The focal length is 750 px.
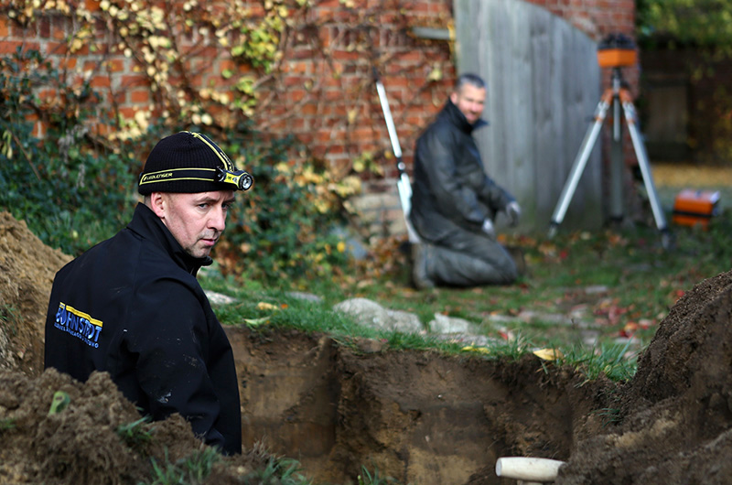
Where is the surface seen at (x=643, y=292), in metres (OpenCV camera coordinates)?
(2.24, 0.40, 6.05)

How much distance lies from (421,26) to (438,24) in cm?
24

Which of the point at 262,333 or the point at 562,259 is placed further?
the point at 562,259

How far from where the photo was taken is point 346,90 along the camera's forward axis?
7.30 meters

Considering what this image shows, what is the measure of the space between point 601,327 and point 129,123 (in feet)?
12.9

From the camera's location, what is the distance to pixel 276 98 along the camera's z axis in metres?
6.87

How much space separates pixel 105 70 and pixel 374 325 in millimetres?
3303

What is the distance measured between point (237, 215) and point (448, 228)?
1906 mm

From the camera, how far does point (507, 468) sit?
2.02 m

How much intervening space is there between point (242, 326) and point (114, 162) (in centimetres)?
249

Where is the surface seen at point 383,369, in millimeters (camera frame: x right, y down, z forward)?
(79, 563, 3334)

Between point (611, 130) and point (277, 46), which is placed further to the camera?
point (611, 130)

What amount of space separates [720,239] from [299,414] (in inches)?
203

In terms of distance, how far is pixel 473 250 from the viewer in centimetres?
671

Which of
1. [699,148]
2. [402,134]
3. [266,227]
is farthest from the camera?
[699,148]

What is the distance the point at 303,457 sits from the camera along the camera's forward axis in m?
3.50

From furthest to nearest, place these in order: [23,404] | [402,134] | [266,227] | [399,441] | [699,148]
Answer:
[699,148], [402,134], [266,227], [399,441], [23,404]

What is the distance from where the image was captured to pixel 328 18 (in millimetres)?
7086

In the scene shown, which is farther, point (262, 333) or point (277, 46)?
point (277, 46)

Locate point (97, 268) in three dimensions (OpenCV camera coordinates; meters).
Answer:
(-0.81, 0.08, 2.27)

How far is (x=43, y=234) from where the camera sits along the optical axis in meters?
4.46

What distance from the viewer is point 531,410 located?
10.00 feet

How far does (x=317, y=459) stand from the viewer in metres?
3.48
